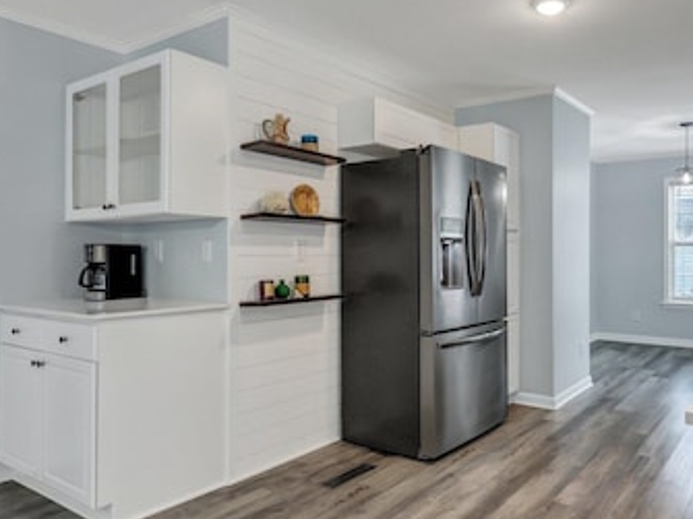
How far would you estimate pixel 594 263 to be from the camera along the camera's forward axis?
23.6ft

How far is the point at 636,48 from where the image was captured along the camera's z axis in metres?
3.23

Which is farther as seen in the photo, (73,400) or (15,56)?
(15,56)

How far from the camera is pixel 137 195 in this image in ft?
10.4

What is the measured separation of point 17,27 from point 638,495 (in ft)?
13.7

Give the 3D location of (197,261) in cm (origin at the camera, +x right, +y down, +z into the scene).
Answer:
(-79, 1, 335)

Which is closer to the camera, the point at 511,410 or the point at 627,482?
the point at 627,482

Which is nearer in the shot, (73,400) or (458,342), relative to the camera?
(73,400)

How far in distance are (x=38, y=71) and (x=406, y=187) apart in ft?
7.14

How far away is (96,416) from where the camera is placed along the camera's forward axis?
2665mm

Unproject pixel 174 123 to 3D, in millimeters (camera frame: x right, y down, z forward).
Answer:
(-810, -682, 2962)

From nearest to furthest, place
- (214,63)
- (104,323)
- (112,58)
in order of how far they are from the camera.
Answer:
(104,323) < (214,63) < (112,58)

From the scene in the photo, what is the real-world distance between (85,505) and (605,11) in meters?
3.52

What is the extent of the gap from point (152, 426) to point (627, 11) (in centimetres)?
321

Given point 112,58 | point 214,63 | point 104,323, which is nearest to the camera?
point 104,323

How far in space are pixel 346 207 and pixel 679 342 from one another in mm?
5204

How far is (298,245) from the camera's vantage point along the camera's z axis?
3513mm

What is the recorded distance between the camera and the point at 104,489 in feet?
8.80

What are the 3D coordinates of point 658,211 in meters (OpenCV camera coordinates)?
(4.10, -0.63, 6.61)

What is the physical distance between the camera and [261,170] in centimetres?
332

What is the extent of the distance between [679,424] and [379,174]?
271cm

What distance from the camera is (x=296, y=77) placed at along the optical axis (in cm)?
347

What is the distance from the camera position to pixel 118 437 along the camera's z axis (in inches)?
107
